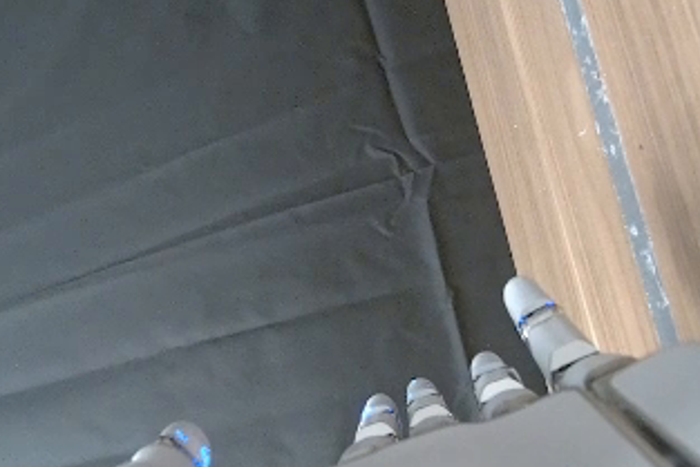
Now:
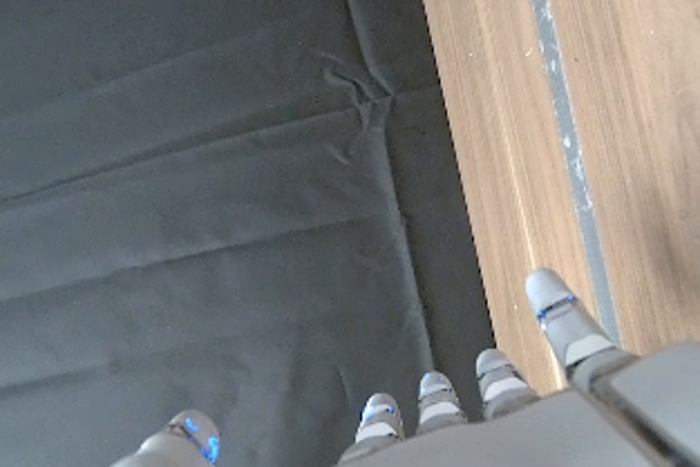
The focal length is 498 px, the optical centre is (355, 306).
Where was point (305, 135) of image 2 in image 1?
[346, 208]
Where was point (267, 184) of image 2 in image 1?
[309, 259]
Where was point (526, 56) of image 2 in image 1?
[579, 135]
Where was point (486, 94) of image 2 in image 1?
[534, 167]
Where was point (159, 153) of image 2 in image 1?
[204, 232]
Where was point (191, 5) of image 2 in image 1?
[234, 90]
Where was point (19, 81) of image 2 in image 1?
[75, 171]
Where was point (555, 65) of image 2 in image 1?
[615, 148]
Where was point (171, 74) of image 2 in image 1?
[215, 157]
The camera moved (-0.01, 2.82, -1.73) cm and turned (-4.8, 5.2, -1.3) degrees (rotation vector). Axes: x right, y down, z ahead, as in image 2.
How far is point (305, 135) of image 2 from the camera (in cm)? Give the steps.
Same point in image 1: (346, 208)
Lens distortion: small, but non-square pixels can throw off triangulation
Estimated depth ~ 51.8 cm
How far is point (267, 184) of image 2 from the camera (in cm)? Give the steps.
Same point in image 1: (309, 259)
Lens distortion: small, but non-square pixels can throw off triangulation
Estimated depth ~ 51.5 cm
